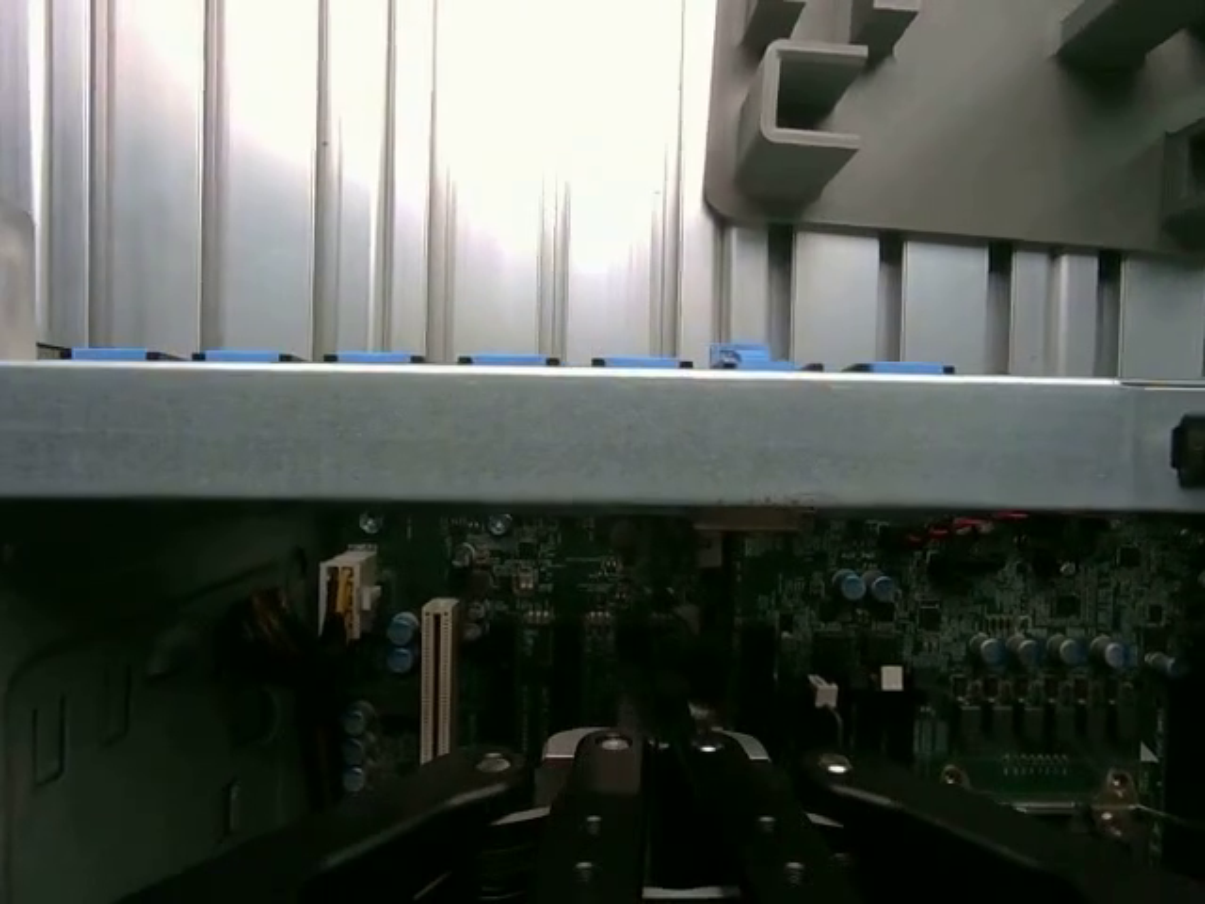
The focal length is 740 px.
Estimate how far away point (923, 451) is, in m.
0.09
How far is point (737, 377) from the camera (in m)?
0.09
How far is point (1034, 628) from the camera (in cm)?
24.4
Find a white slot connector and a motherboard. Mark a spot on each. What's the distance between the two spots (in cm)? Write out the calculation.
White slot connector: pixel (349, 588), depth ≈ 21.7 cm
Motherboard: pixel (998, 650), depth ≈ 23.6 cm
Difference in the image plane ≈ 20.3 cm
Depth difference = 23.6 - 21.7 = 1.9 cm
Straight-line distance = √(difference in the image plane² + depth difference²) = √(20.3² + 1.9²) = 20.4 cm
